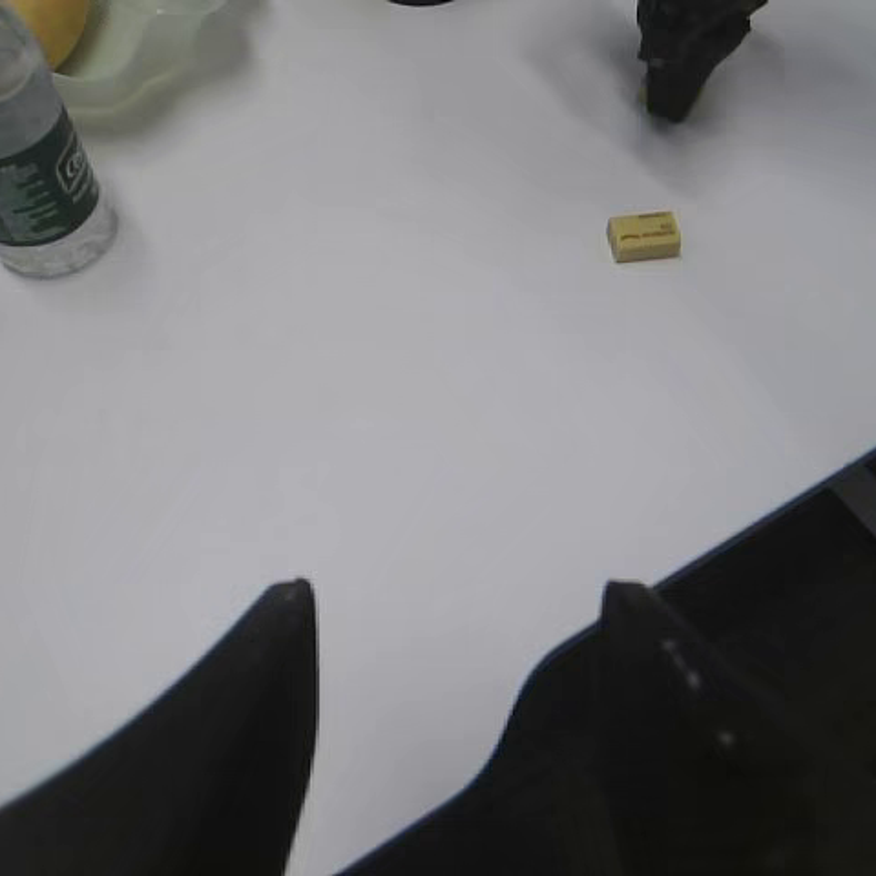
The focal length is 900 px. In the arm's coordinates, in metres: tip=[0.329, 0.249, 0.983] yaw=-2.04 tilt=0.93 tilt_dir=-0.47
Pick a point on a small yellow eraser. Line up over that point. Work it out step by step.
Small yellow eraser: pixel (646, 236)
Where the gripper would land: (436, 856)
Gap right in the image ≈ 0.100 m
Gap up in the image ≈ 0.273 m
Image right, in the arm's axes = (cos(yaw), sin(yaw)) = (cos(-2.04), sin(-2.04)) = (-0.452, -0.892)
Image up, in the arm's axes = (-sin(yaw), cos(yaw)) = (0.892, -0.452)
Move = gap right × image right + gap up × image up = 0.100 × (-0.452, -0.892) + 0.273 × (0.892, -0.452) = (0.198, -0.213) m
New position = tip + move = (0.329, 0.249) + (0.198, -0.213) = (0.527, 0.036) m
Length of the move = √(0.198² + (-0.213)²) = 0.291 m
Already lined up (within 0.02 m)? 0.291 ≥ 0.02, so no
